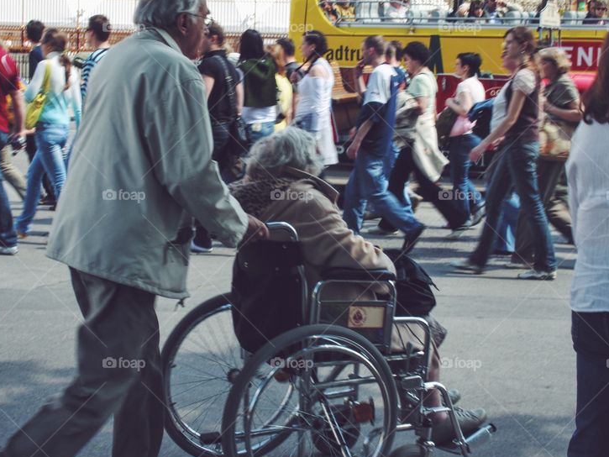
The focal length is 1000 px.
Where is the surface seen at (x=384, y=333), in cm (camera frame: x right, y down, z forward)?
(29, 38, 362)

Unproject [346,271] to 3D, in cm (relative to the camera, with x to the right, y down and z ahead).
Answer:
(15, 15, 359)

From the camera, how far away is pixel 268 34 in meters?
27.6

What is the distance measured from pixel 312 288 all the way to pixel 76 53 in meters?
25.7

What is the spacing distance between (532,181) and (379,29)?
22.3 feet

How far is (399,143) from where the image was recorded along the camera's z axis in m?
8.85

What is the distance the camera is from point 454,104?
9011 mm

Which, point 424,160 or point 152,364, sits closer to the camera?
point 152,364

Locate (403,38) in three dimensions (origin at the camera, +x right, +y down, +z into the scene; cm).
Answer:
(134, -257, 1357)

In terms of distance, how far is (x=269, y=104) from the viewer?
876cm

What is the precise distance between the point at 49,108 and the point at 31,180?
61 centimetres

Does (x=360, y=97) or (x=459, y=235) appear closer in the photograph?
(x=459, y=235)

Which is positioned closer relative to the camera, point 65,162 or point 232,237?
point 232,237

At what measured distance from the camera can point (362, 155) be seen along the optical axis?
327 inches

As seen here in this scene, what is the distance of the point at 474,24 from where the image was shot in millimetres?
13258

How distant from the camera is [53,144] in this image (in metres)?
8.31

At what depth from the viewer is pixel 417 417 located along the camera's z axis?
364 centimetres

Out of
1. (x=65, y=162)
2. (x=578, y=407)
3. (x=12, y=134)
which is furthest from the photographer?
(x=65, y=162)

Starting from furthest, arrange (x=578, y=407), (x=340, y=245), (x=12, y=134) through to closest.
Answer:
(x=12, y=134) → (x=340, y=245) → (x=578, y=407)

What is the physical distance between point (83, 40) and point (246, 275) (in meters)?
27.5

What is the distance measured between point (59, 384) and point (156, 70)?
6.98 feet

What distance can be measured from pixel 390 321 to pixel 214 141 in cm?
439

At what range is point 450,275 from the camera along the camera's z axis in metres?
7.55
